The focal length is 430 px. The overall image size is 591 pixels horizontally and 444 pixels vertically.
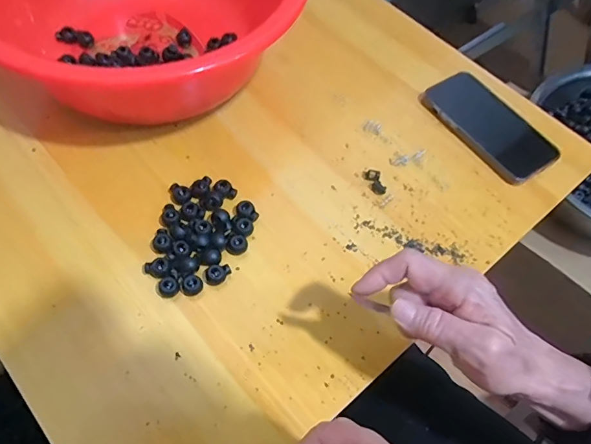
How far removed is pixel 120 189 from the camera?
414 mm

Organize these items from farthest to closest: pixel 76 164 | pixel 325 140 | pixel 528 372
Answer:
pixel 325 140 > pixel 76 164 > pixel 528 372

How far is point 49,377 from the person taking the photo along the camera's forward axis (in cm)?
31.3

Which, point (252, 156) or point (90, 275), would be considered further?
point (252, 156)

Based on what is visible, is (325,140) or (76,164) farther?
(325,140)

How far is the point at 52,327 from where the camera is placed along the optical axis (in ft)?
1.105

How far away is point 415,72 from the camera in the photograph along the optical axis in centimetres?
54.7

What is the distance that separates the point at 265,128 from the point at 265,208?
0.340 ft

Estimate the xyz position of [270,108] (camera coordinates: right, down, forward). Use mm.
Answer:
(-30, -124, 497)

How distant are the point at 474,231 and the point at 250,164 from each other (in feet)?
0.760

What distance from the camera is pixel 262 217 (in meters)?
0.418

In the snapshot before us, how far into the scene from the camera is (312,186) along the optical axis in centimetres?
44.5

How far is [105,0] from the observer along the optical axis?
0.520 m

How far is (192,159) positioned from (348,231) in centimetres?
17.3

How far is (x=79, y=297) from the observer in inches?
13.96

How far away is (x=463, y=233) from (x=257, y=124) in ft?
0.786

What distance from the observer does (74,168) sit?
1.381ft

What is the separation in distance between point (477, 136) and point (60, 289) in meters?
0.442

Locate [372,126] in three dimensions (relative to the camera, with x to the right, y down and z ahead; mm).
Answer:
(82, -101, 491)

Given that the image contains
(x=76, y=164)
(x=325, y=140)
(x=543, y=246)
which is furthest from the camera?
(x=543, y=246)

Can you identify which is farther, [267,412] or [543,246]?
[543,246]

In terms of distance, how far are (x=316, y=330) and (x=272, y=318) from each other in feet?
0.130

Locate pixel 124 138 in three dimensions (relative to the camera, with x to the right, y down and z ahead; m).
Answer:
(-0.178, -0.085, 0.448)
